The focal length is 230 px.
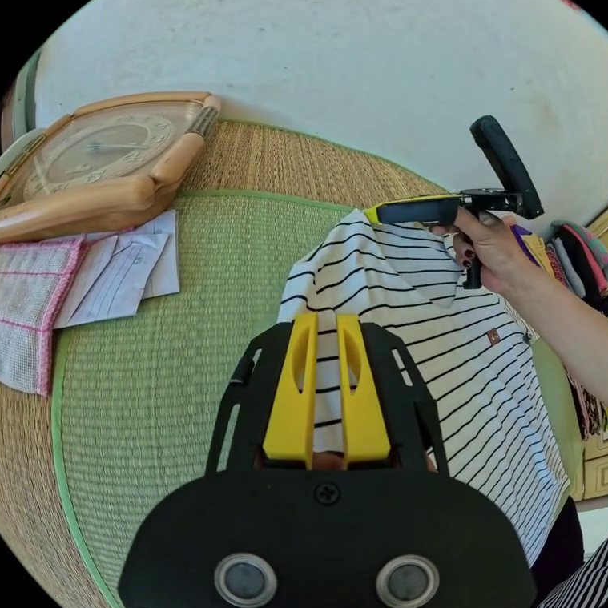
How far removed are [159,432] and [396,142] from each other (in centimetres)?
90.5

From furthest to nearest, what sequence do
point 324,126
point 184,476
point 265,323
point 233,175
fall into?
point 324,126, point 233,175, point 265,323, point 184,476

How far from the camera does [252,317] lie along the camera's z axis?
26.3cm

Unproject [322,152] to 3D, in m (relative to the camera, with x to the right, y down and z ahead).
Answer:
(0.041, -0.408, 0.535)

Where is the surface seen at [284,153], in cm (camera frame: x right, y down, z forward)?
(-5.2, -35.8, 47.6)

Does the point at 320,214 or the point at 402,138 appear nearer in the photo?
the point at 320,214

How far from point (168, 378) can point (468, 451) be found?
0.415m

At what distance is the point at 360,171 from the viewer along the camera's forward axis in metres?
0.551

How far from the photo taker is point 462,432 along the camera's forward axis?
0.246 meters

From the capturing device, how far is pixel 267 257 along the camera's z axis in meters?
0.312

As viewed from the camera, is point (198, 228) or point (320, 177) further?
point (320, 177)

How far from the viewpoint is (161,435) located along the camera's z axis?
6.75 inches

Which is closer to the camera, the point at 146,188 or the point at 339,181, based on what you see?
the point at 146,188

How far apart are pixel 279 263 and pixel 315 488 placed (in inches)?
11.45

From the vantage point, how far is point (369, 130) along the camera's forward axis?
0.572 m

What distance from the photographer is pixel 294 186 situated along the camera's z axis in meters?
0.418

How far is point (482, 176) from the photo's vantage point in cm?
70.4

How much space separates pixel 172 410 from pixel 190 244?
0.209m

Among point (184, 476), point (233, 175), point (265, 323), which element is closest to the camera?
point (184, 476)

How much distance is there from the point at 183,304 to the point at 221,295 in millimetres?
47

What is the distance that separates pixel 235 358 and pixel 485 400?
15.96 inches

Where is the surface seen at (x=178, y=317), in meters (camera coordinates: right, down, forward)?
(-0.142, 0.013, 0.235)

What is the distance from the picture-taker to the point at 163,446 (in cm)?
16.7
